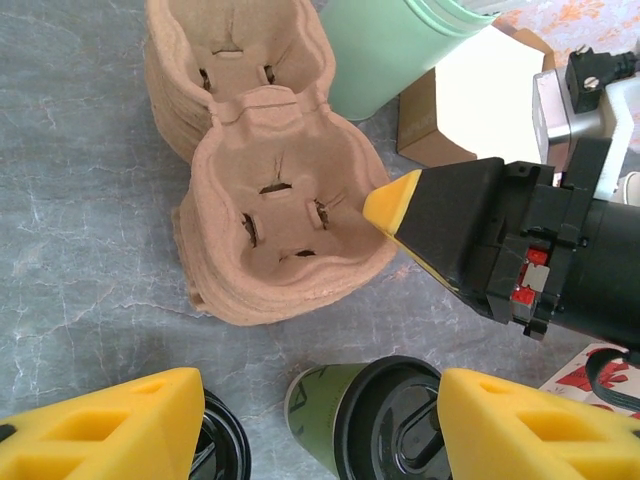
Query: Which is further into the scene, the spot at 590,278 or the cup at 324,416?
Result: cup at 324,416
Query: what is distance of the spot at 618,150 to the camera
Answer in metres. A rough figure will do. Just the number.
Result: 0.16
Query: Please give distance of the spot at 618,150 from the cup at 324,416. Answer in metres. A rough figure will do. Just the number.
Result: 0.20
Query: Tell me the distance between the camera and the spot at 115,283. Answer in metres. A rough figure will do. Just the number.
Result: 0.27
Query: Between the spot at 596,18 and the spot at 358,42, which is nearer the lens?
Result: spot at 358,42
Query: Let me check the distance from the spot at 200,341 to the spot at 596,18. Answer in metres. A rough figure will do. Just the number.
Result: 0.62
Query: please estimate depth for the spot at 161,309
Answer in metres. A rough figure will do. Just the number.
Result: 0.28
